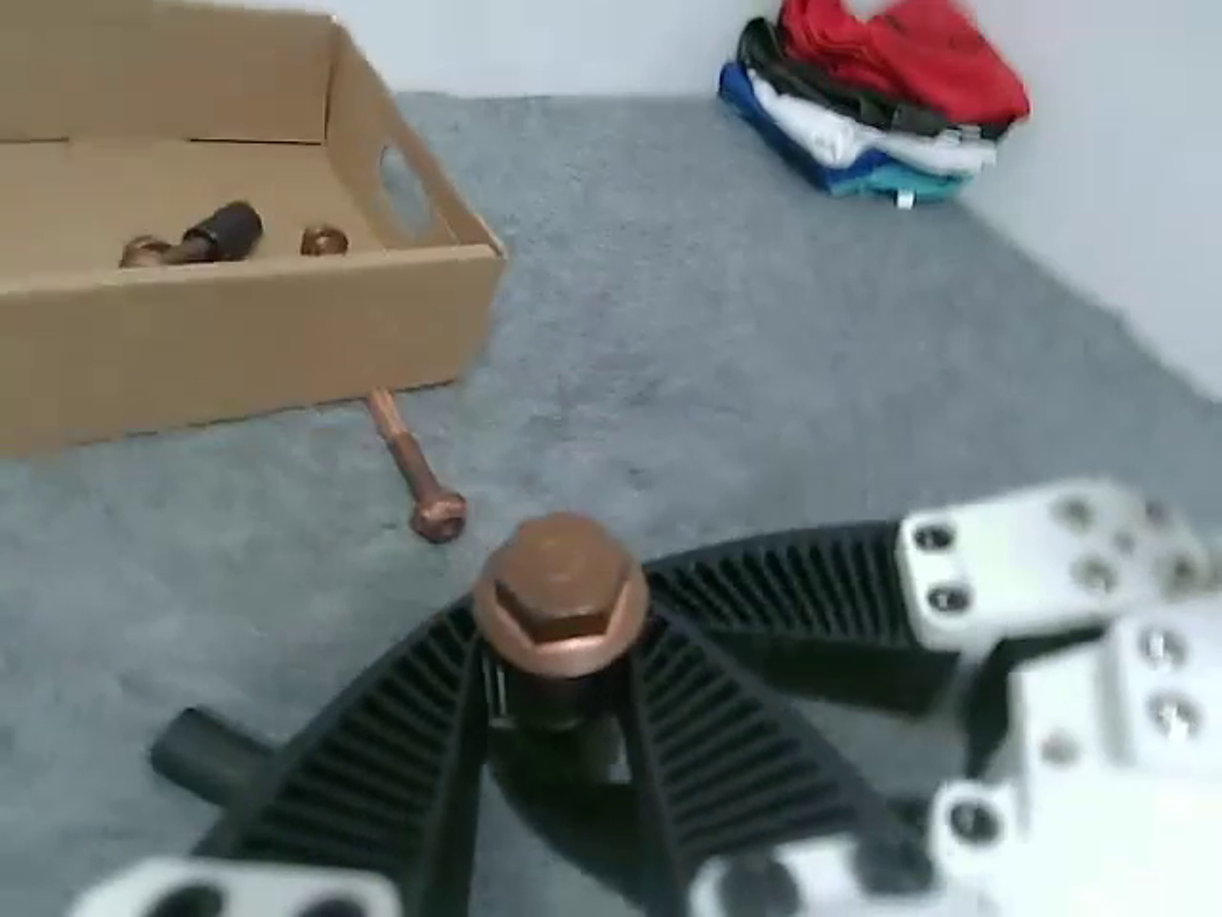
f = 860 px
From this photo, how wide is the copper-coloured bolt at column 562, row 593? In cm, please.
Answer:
Approximately 2.1 centimeters
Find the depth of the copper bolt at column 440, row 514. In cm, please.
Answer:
Approximately 30.0 centimeters
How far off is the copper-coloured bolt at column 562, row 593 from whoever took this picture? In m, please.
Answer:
Approximately 0.109 meters
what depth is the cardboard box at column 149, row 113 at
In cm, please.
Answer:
Approximately 39.9 centimeters
